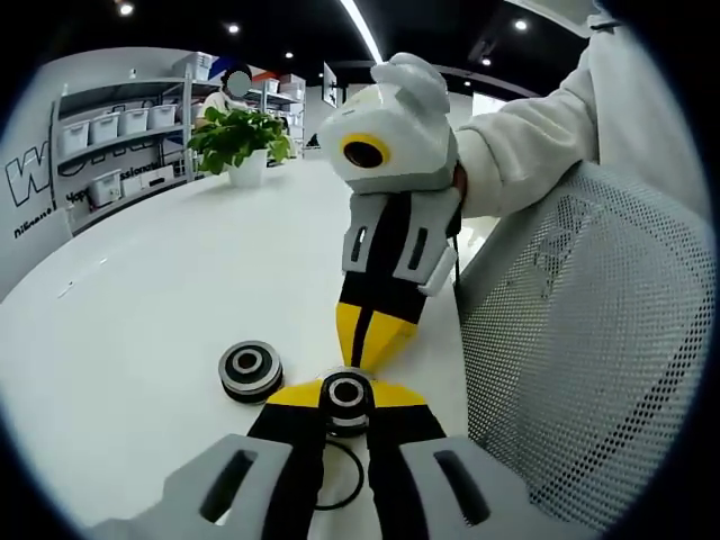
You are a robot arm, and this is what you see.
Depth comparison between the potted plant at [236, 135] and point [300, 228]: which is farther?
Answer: potted plant at [236, 135]
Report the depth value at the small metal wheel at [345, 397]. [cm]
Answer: 12.2
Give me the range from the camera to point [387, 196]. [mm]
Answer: 161
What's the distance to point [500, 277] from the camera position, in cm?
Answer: 21.3
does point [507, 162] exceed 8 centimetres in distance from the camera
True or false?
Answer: true
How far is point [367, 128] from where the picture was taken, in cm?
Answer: 10.6
